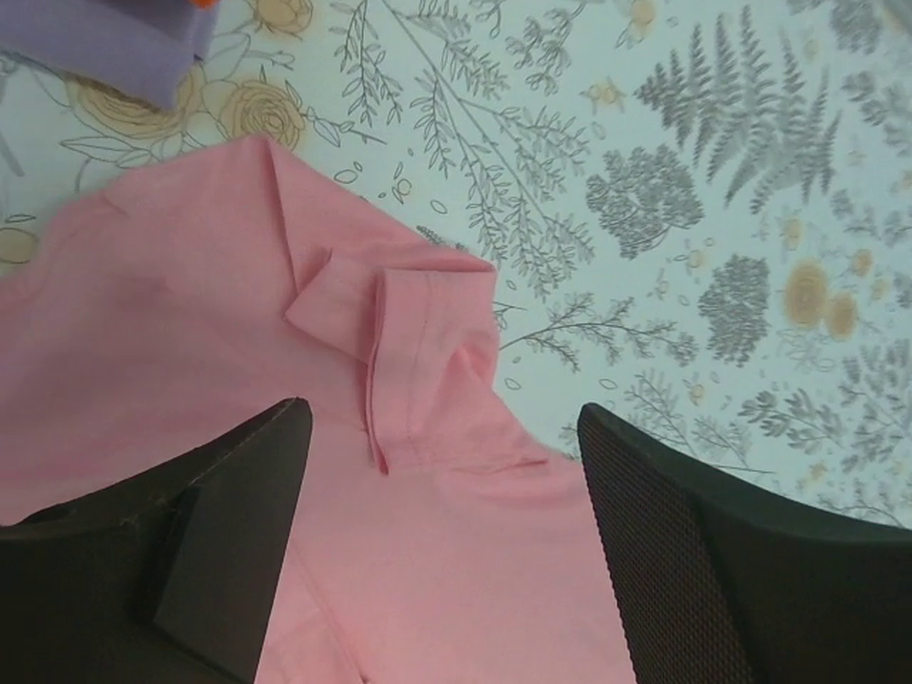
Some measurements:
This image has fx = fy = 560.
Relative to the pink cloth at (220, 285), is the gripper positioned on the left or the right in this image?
right
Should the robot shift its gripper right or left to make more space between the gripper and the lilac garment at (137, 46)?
right
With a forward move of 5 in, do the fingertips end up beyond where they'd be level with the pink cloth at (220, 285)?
Yes.
